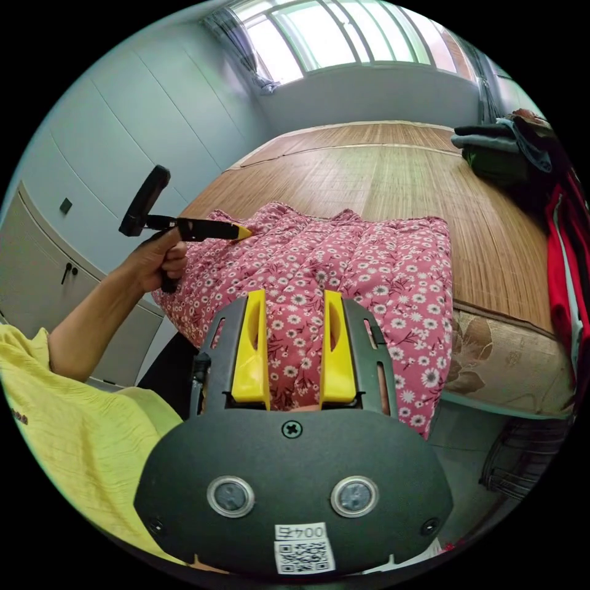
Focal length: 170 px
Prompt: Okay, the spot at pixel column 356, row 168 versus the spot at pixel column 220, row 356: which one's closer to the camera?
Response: spot at pixel column 220, row 356

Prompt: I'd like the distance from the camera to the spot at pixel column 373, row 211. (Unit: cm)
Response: 34.6

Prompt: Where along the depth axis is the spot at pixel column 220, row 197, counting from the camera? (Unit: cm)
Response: 71.5

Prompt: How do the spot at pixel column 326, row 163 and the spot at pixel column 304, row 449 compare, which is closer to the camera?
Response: spot at pixel column 304, row 449

